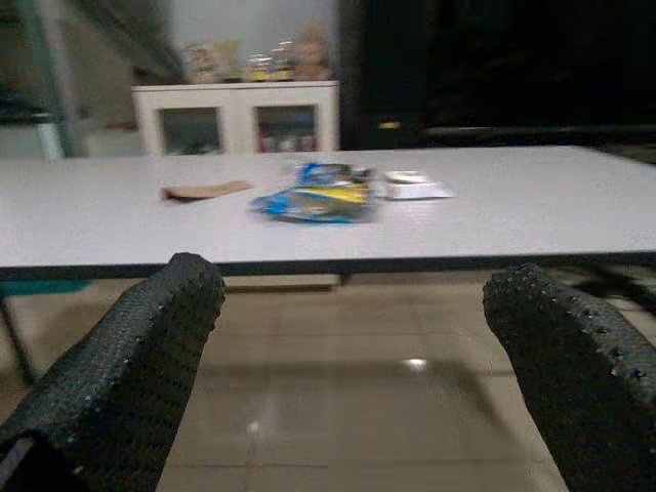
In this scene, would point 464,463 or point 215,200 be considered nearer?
point 215,200

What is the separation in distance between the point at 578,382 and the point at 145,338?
72mm

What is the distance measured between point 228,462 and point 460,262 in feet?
2.592

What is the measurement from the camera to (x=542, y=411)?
8.0 cm

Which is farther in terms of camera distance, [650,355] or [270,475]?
[270,475]

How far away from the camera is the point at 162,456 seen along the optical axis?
0.238ft

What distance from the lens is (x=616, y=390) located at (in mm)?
61

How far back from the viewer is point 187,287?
7.8 cm

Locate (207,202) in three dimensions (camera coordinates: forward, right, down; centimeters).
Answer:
(62.9, -18.0, -6.0)

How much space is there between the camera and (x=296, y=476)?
0.902 meters

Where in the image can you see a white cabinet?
[239,115]

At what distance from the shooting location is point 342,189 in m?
0.542

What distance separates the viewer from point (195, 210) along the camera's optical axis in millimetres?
591

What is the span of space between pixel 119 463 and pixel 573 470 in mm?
75

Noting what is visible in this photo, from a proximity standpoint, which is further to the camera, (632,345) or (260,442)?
(260,442)

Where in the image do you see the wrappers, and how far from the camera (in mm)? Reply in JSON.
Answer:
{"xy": [317, 198], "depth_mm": 530}

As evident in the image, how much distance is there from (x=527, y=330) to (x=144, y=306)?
0.245ft

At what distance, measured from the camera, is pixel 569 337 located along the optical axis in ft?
0.239

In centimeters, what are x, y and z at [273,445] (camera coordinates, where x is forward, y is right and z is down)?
(98.0, -12.5, 48.4)
